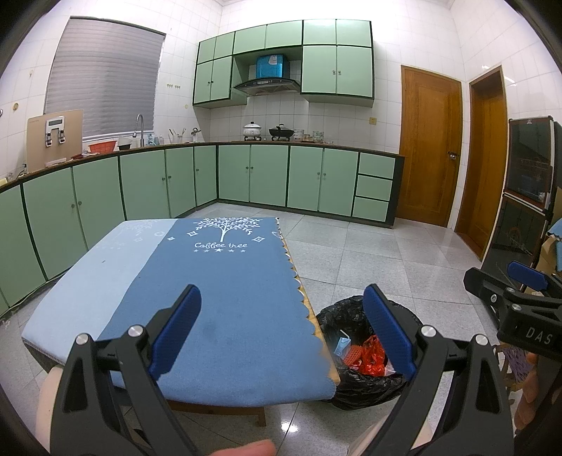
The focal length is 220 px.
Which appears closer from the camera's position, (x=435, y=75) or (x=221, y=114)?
(x=435, y=75)

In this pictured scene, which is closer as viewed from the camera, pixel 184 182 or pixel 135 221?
pixel 135 221

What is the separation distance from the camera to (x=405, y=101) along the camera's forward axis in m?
2.03

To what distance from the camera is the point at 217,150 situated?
8.189ft

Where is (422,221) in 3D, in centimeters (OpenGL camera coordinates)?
(187.1, 11.4, -246.5)

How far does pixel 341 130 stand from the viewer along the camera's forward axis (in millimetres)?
2443

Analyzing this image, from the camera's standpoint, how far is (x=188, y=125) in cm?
255.1

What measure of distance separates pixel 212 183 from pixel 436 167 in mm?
2889

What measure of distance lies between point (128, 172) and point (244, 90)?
181.3cm

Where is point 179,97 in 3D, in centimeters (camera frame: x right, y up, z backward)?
(-137.7, 178.1, -224.1)

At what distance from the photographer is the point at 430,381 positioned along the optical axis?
46 mm

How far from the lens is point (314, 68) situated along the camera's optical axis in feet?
6.14

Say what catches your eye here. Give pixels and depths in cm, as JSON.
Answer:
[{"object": "blue tablecloth", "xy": [224, 280], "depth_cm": 38.4}]

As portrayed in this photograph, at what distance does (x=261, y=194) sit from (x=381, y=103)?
1918 mm

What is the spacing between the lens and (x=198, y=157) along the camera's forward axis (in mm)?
2213

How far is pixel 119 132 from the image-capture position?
158.0cm

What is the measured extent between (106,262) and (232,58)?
289.6 centimetres

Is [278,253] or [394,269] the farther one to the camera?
[394,269]
